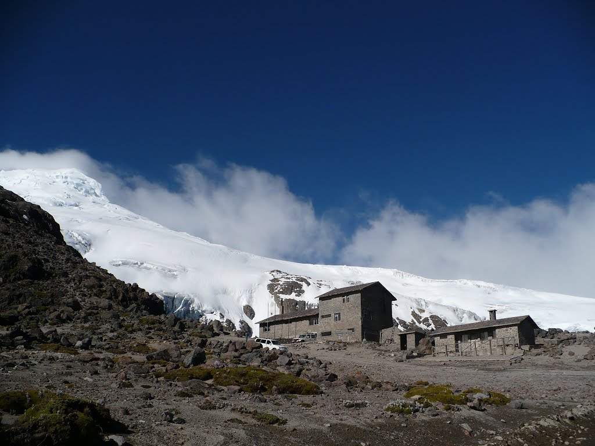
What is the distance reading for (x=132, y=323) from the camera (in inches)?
2167

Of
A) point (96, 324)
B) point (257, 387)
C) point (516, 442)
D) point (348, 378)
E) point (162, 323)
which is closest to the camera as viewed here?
point (516, 442)

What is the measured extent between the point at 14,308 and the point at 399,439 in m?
51.0

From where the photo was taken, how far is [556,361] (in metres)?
38.0

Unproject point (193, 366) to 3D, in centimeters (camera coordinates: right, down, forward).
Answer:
(-790, 1092, 3241)

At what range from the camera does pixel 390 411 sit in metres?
19.7

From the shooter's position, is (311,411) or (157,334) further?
(157,334)

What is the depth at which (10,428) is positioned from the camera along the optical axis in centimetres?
1155

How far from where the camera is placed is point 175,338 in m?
50.5

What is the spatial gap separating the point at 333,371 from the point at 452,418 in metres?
15.9

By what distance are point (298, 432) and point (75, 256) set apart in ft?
230

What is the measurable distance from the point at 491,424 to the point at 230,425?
11529 millimetres

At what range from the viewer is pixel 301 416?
18.6 meters

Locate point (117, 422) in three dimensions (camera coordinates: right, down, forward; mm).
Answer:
(-6284, 6974, 14859)

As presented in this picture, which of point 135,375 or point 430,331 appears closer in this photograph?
point 135,375

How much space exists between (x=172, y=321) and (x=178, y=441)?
50.3 m

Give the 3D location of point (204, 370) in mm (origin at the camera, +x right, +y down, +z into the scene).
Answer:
(-6300, 10013, 28906)

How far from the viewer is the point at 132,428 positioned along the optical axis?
14555 millimetres

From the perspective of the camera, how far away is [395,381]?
30938 millimetres

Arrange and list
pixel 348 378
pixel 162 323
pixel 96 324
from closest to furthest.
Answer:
1. pixel 348 378
2. pixel 96 324
3. pixel 162 323

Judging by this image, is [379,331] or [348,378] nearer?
[348,378]

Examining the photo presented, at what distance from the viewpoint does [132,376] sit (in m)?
25.7

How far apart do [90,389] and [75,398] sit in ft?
23.6
